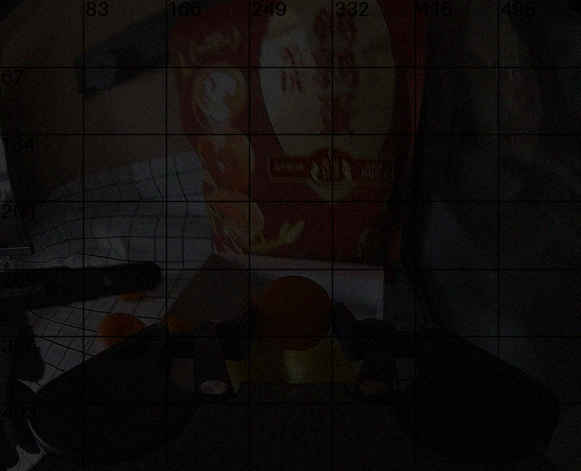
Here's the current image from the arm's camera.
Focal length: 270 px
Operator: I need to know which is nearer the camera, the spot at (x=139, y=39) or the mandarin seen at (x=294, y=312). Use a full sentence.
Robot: Of the spot at (x=139, y=39) and the mandarin seen at (x=294, y=312), the shallower in depth is the mandarin seen at (x=294, y=312).
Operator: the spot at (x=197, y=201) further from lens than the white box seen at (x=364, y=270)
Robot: yep
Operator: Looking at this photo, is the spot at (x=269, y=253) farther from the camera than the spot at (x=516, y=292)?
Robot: yep
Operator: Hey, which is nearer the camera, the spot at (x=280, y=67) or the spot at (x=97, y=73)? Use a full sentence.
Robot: Weighing the spot at (x=280, y=67) against the spot at (x=97, y=73) for camera distance, the nearer is the spot at (x=280, y=67).
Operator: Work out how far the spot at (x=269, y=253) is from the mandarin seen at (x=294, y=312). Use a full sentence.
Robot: Taking depth into account, the spot at (x=269, y=253) and the mandarin seen at (x=294, y=312) are 19.3 cm apart.
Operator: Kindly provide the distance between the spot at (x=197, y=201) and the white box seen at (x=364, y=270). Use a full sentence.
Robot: Going straight from the spot at (x=197, y=201) to the white box seen at (x=364, y=270) covers 28.3 cm.
